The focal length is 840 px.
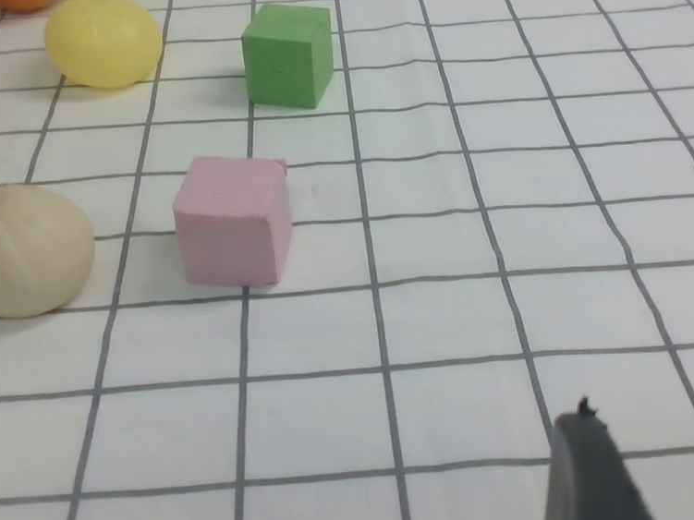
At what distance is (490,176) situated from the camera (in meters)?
0.35

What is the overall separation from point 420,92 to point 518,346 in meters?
0.17

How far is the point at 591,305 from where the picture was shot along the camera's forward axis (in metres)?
0.30

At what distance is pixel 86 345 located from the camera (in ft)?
0.96

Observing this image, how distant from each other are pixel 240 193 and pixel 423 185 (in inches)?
3.49

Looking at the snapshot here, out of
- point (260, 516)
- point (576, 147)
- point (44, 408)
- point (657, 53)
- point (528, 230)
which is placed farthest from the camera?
point (657, 53)

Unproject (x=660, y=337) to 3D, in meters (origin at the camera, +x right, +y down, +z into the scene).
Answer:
(0.105, 0.026, 0.283)

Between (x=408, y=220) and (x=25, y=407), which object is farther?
(x=408, y=220)

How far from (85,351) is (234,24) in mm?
241

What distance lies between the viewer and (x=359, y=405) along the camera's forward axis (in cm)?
26.8

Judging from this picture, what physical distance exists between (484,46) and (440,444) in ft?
0.82

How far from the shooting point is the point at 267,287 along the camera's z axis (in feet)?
1.02

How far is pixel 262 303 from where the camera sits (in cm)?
30.5

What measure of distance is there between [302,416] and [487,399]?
0.06 meters

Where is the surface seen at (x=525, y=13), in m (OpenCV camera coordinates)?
(0.097, -0.134, 0.458)

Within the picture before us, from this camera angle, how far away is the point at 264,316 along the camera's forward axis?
30.0 cm

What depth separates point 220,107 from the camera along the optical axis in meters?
0.41

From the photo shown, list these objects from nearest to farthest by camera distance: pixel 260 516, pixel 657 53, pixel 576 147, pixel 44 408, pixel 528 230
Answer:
1. pixel 260 516
2. pixel 44 408
3. pixel 528 230
4. pixel 576 147
5. pixel 657 53

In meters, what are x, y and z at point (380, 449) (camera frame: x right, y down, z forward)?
(0.010, 0.058, 0.255)

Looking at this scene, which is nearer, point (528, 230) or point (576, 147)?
point (528, 230)

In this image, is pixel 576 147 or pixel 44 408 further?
pixel 576 147

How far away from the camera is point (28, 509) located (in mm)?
246

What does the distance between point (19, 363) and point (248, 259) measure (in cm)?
8.6
